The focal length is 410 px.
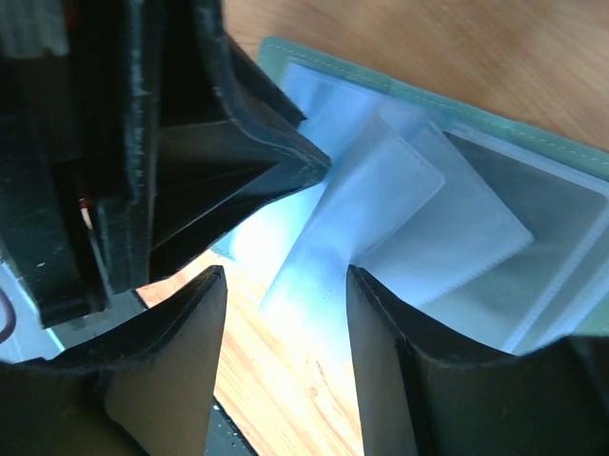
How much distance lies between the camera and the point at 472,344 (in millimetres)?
77

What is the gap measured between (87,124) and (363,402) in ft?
0.310

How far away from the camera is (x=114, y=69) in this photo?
0.059m

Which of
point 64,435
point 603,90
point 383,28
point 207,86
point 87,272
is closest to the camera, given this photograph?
point 64,435

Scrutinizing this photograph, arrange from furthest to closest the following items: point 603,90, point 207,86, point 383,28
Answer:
point 383,28 > point 603,90 > point 207,86

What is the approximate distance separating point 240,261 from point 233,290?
0.79 inches

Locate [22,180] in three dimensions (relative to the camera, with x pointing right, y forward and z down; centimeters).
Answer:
(-4.1, 5.6, -0.7)

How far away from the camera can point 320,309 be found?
0.540 feet

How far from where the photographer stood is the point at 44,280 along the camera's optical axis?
0.082 m

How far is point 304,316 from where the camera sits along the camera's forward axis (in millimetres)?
168

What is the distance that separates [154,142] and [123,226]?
26 millimetres

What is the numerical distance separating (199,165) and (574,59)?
114 millimetres

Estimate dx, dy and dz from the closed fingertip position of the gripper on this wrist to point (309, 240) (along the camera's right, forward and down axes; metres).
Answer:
(0.015, 0.002, -0.012)

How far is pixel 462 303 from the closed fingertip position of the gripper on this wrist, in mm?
73

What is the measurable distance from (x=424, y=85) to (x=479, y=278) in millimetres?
72

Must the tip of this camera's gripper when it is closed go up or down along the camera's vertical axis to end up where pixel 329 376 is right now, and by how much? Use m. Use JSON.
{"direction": "down", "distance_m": 0.058}

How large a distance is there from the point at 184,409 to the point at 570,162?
0.431ft

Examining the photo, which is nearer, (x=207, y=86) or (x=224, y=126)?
(x=207, y=86)

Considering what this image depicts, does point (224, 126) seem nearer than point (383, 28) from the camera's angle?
Yes

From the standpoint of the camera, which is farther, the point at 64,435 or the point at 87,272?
the point at 87,272

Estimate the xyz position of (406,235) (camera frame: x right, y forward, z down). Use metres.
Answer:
(0.036, 0.146, 0.003)

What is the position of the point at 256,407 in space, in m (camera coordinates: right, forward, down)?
(-0.029, 0.242, 0.107)

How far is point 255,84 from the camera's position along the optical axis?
130mm

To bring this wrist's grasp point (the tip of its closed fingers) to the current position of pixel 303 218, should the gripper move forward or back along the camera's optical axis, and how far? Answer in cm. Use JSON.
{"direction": "forward", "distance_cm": 3.4}

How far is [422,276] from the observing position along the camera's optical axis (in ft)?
0.496

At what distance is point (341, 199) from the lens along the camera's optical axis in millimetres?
143

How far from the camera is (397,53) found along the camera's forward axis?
0.480ft
